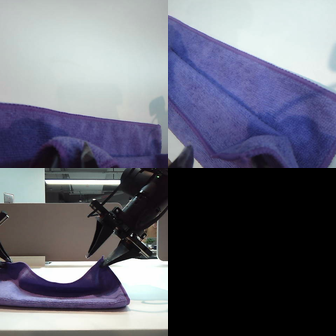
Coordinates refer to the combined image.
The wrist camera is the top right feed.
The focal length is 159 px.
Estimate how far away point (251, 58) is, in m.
0.166
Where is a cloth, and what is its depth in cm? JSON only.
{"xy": [239, 105], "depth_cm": 16.6}
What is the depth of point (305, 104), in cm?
13.6
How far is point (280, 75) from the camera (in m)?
0.148
